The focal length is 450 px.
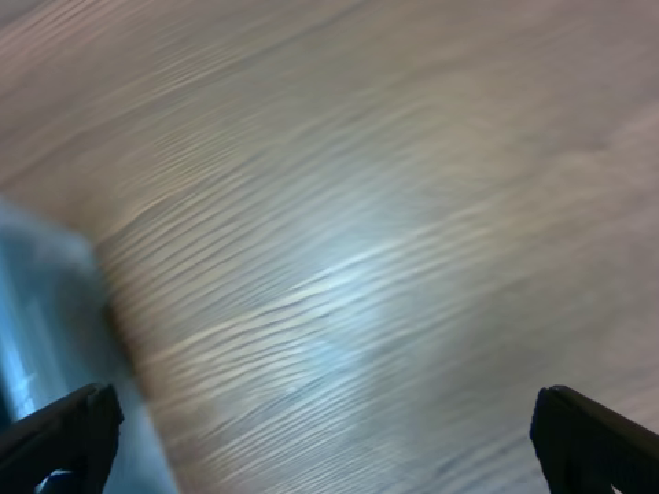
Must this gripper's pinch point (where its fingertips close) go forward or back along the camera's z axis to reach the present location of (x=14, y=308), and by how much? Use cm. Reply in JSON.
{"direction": "forward", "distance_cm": 15.9}

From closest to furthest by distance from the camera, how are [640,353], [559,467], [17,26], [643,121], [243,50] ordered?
[559,467] → [640,353] → [643,121] → [243,50] → [17,26]

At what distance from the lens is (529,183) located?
0.353 metres

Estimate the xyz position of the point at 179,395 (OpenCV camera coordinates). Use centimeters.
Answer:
(-12.3, 12.2, 36.3)

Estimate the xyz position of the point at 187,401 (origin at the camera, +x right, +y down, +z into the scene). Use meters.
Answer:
(-0.116, 0.126, 0.362)

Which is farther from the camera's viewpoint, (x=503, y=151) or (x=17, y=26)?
(x=17, y=26)

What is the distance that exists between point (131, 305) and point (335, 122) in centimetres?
23.6

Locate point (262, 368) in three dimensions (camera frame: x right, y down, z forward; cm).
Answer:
(-5.4, 9.8, 35.8)

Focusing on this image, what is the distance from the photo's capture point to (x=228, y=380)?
0.360 meters

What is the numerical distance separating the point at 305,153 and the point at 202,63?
13.5 cm

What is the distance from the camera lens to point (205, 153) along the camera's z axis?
395 millimetres

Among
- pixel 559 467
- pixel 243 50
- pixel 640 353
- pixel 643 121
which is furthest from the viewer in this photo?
pixel 243 50

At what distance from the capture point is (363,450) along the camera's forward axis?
33.8 centimetres

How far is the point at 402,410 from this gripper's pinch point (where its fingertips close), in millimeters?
266

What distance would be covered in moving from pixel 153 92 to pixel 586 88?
0.378 m

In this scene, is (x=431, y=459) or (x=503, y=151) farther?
(x=503, y=151)

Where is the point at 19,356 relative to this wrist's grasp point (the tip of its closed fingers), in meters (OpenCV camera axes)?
(-0.170, 0.026, 0.148)

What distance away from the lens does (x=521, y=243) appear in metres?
0.346

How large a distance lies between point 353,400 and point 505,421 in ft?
0.371

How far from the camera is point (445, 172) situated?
0.363m

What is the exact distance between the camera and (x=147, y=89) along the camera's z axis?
41.4 cm

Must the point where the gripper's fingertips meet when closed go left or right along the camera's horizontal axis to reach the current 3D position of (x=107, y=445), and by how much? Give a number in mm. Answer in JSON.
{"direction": "left", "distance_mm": 45}

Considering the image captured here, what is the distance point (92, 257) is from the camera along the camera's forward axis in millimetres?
392

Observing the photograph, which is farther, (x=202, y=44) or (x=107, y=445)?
(x=202, y=44)

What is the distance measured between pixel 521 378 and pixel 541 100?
0.221 metres

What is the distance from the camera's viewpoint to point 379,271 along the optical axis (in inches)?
14.08

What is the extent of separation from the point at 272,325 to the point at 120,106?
254 millimetres
